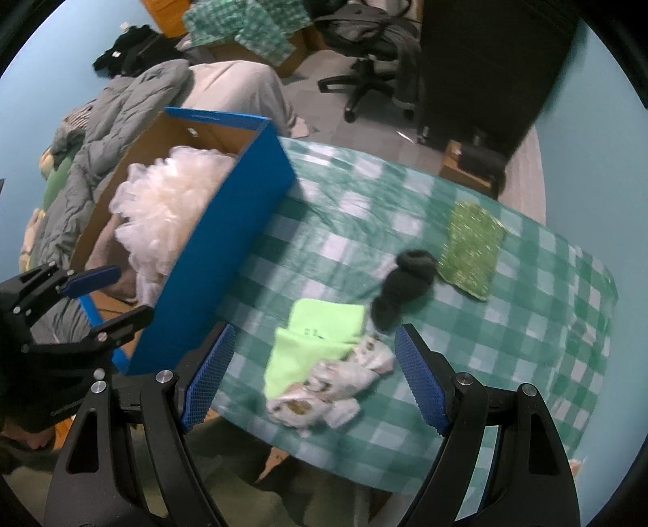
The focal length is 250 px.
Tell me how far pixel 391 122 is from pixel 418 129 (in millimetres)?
167

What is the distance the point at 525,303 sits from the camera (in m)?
0.226

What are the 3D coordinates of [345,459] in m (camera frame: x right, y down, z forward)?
(0.037, 0.228, 0.224)

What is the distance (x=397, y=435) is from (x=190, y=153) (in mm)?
396

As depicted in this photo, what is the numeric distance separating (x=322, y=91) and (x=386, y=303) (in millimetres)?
1543

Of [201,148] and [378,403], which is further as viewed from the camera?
[201,148]

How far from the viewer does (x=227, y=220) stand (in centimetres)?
24.5

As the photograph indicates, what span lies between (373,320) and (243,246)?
174 mm

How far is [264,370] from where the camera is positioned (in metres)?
0.272

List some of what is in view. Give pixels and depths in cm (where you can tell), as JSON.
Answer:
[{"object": "lime-green cloth", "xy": [316, 341], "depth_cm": 25.7}, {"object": "green-and-white checked bench cloth", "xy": [547, 324]}, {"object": "blue box", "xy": [227, 251], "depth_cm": 27.1}, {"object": "black sock roll", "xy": [405, 280], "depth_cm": 23.3}]

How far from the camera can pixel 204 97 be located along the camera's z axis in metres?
0.835

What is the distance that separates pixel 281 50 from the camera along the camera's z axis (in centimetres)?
110.2

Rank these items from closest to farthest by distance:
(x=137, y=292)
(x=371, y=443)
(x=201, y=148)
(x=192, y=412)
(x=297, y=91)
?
(x=192, y=412), (x=371, y=443), (x=137, y=292), (x=201, y=148), (x=297, y=91)

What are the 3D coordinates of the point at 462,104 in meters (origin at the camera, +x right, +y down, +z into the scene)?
(0.595, -0.632, 0.716)

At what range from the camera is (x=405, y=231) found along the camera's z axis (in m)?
0.281

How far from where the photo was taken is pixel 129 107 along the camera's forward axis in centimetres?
69.8

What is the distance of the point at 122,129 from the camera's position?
681 millimetres

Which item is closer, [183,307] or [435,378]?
[435,378]
